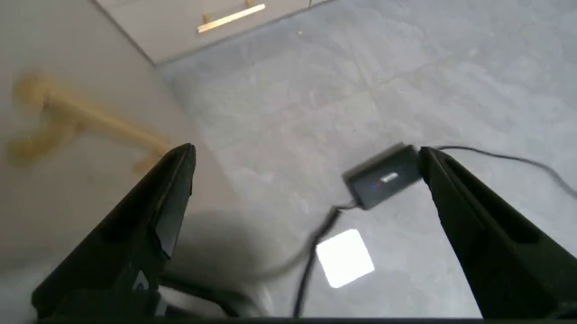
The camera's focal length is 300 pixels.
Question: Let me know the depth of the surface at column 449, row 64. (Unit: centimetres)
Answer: It's about 84.8 centimeters away.

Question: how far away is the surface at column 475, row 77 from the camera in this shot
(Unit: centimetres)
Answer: It's about 84.8 centimeters away.

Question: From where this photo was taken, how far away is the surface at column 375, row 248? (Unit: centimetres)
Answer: Somewhere near 80.7 centimeters.

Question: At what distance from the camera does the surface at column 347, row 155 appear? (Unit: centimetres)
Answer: The camera is 81.3 centimeters from the surface at column 347, row 155.

